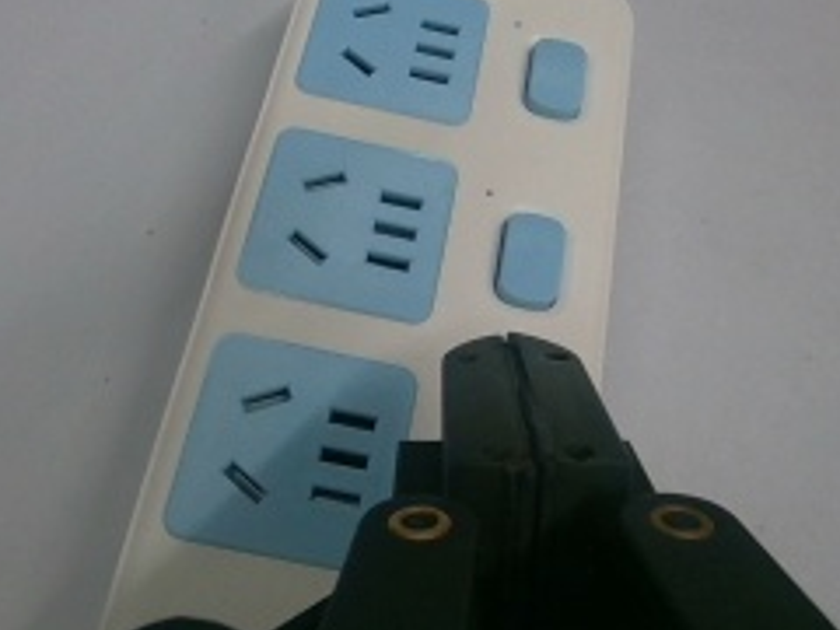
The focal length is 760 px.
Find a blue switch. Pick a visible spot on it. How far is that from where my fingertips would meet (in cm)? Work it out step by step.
Where the fingertips would meet: pixel (499, 400), depth ≈ 11.4 cm
Blue switch: pixel (561, 61), depth ≈ 15.4 cm
Ahead = object depth - fingertip depth = 15.4 - 11.4 = 4.0 cm
Right of the fingertips ≈ 1.6 cm
Down from the fingertips ≈ -6.6 cm
Straight-line distance = √(ahead² + right² + down²) = √(4.0² + 1.6² + (-6.6)²) = 7.9 cm
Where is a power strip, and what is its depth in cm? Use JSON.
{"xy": [414, 239], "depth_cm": 13.9}
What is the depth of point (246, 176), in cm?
13.8
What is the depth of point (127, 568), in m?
0.113
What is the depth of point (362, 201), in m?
0.139
